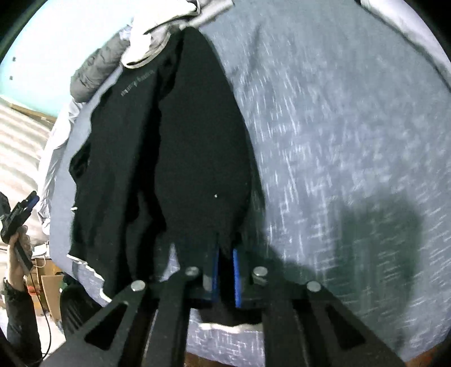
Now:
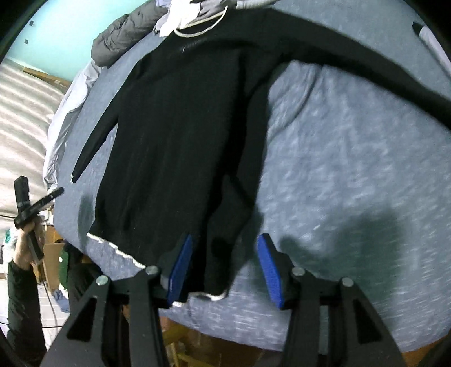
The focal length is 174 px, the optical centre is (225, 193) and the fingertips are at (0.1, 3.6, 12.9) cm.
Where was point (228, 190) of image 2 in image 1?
[141, 203]
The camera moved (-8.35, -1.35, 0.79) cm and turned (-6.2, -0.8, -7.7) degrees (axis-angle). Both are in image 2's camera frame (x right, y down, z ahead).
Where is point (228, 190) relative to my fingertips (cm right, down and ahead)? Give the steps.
Same point in image 1: (141, 203)
Lens distortion: small
Corrected for the turn = (141, 203) rotated by (6.2, 0.8, 7.7) degrees = (144, 173)
Parallax in x = 144 - 228 = -84 px
Pixels from centre = 144 - 225 = -81 px
Depth = (focal length * move right - pixels from centre * move ahead) / parallax = (174 * (-8.35) - (-81) * 0.79) / (-84) = (-1452.9 - (-63.99)) / (-84) = -1388.91 / (-84) = 16.5 cm
Right of the camera = (x - centre x) * depth / focal length = (228 - 225) * 16.5 / 174 = 0.3 cm
Down from the camera = (y - centre y) * depth / focal length = (190 - 193) * 16.5 / 174 = -0.3 cm
Offset = (right, down, depth) - fingertips = (0.3, -0.3, 16.5) - (0.1, 3.6, 12.9) = (0.2, -3.9, 3.6) cm
Would the fingertips close on that exact spot? no
